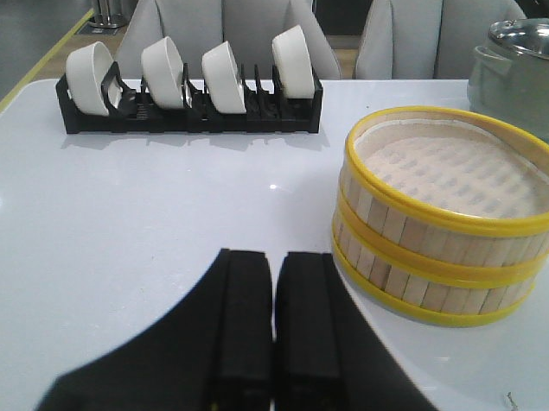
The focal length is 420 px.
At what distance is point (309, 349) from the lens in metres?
0.079

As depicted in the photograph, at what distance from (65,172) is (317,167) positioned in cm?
35.4

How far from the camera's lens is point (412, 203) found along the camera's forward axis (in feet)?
1.167

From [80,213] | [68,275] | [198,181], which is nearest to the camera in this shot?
[68,275]

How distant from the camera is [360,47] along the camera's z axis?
38.06 inches

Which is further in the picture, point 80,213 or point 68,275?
point 80,213

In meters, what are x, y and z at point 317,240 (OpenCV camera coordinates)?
(0.051, 0.041, 0.502)

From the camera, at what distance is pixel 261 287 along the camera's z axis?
0.322ft

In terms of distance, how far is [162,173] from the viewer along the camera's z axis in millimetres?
595

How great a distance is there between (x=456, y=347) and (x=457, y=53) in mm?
869

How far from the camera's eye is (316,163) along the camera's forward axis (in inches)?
25.00

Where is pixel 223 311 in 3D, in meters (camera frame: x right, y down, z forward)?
(-0.011, 0.022, 0.089)

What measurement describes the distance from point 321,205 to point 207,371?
49.0 centimetres

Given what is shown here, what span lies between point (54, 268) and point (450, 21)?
3.317 ft

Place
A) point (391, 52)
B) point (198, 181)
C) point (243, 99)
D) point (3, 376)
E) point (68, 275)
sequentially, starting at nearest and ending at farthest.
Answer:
point (3, 376)
point (68, 275)
point (198, 181)
point (243, 99)
point (391, 52)

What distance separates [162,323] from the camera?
82mm

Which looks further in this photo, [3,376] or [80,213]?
[80,213]

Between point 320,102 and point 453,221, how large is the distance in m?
0.384

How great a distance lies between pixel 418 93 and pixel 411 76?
0.722 ft

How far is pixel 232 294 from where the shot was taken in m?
0.095

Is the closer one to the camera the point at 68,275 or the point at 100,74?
the point at 68,275

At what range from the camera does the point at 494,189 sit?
43.4cm

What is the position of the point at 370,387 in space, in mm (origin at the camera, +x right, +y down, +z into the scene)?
(16, 29, 71)
